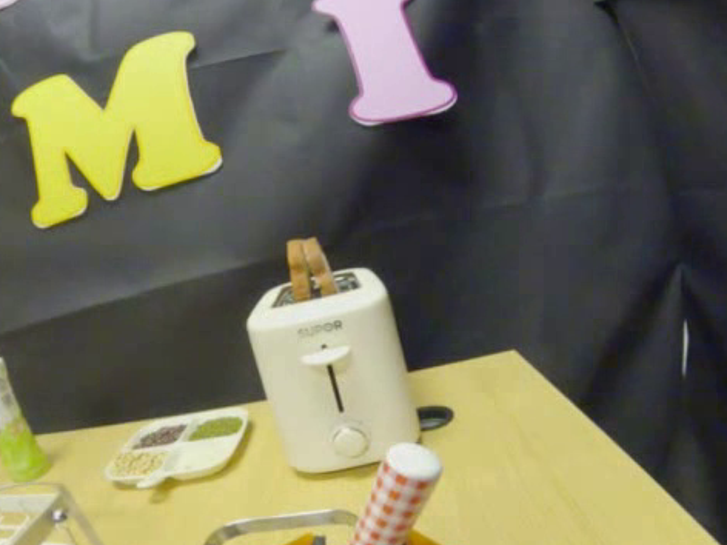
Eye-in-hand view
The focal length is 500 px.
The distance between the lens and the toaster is 39.6 cm.
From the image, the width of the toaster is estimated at 12.1 cm.
